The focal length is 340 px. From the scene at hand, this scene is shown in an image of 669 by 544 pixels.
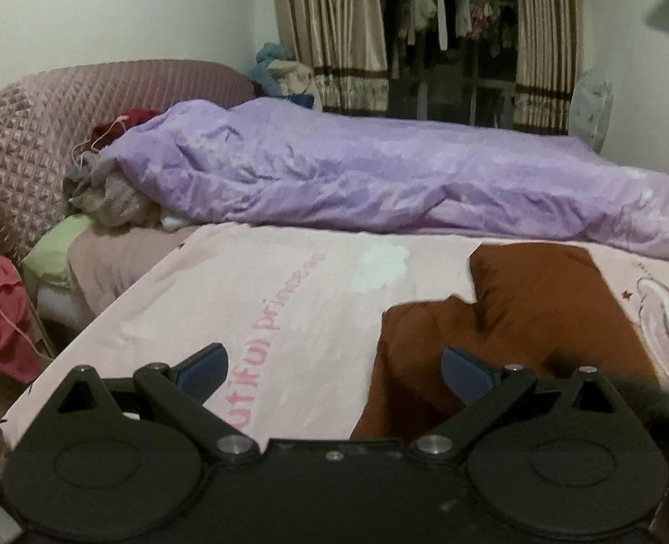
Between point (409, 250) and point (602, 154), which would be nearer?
point (409, 250)

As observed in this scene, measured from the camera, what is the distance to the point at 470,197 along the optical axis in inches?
26.14

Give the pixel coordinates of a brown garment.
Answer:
(533, 313)

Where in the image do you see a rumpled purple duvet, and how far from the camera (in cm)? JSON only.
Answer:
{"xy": [374, 181], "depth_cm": 73.4}

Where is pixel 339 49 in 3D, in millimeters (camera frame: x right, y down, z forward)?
(38, -1602, 2105)

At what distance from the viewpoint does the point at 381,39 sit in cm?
208.7

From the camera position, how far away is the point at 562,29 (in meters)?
1.67

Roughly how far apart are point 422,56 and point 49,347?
3.54 meters

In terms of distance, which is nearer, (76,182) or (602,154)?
(76,182)

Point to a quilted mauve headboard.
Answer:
[32,149]

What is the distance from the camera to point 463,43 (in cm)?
253.0

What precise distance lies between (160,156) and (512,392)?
2.882 feet

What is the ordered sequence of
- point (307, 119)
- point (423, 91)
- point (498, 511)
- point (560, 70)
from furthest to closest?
point (423, 91) → point (560, 70) → point (307, 119) → point (498, 511)

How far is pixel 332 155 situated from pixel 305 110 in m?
1.06

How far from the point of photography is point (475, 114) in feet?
10.40

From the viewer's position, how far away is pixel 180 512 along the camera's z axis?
0.133ft

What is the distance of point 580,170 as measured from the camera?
0.74 m

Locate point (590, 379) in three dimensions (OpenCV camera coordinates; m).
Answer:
(0.072, 0.031, 0.073)

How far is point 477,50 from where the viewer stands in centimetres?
262.2

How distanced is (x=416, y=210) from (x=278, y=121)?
1.06 m
